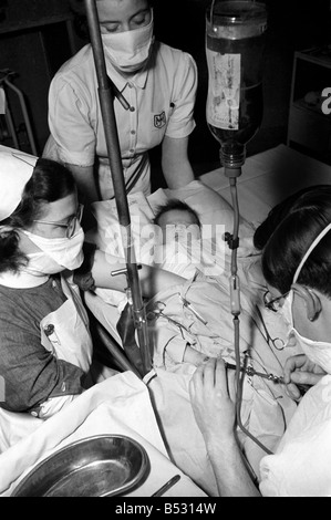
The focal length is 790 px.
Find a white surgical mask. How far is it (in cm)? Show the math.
Pixel: (55, 253)
Endpoints: (29, 260), (82, 247)
Span in pixels = √((82 − 29)² + (260 − 247)²) = 55 px
True span ≈ 11.4 cm
Depth = focal length × true span ÷ span in pixels = 790 × 11.4 ÷ 55 = 163.7 cm
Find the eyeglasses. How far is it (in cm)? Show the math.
Pixel: (69, 224)
Endpoints: (33, 221), (81, 218)
Span in pixels = √((81 − 33)² + (221 − 218)²) = 48 px
True span ≈ 10.0 cm
Depth = focal length × true span ÷ span in pixels = 790 × 10.0 ÷ 48 = 164.6 cm
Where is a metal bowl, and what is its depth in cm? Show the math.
Pixel: (89, 469)
Endpoints: (14, 489), (147, 457)
Span in pixels = √((147 − 14)² + (489 − 457)²) = 137 px
True span ≈ 23.4 cm
Depth = focal length × true span ÷ span in pixels = 790 × 23.4 ÷ 137 = 134.9 cm
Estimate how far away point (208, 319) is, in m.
1.76
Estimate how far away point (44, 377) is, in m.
1.60
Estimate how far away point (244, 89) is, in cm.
128.9
